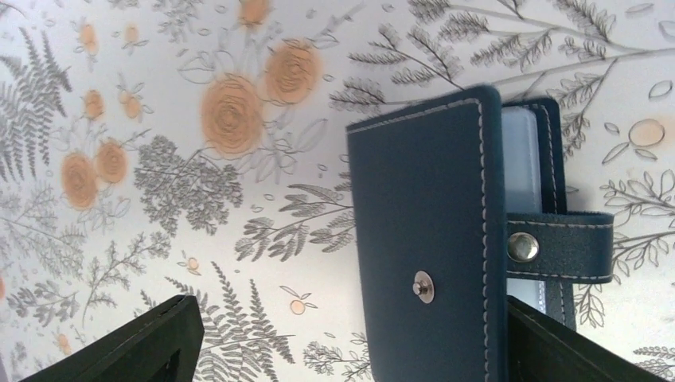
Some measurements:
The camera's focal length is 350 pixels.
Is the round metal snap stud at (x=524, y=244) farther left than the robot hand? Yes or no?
No
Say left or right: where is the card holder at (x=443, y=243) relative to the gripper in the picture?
right
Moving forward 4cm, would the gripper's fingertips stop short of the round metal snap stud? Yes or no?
No
